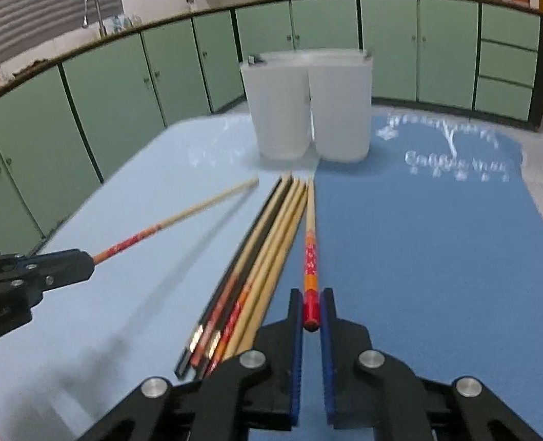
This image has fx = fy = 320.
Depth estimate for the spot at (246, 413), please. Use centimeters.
5.9 centimeters
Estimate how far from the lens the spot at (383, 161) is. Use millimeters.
352 millimeters
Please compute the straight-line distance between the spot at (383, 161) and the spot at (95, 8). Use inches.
87.0 inches
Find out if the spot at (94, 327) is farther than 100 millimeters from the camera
yes
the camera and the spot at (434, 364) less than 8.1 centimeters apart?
no
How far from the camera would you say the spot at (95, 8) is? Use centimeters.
149.4 centimeters
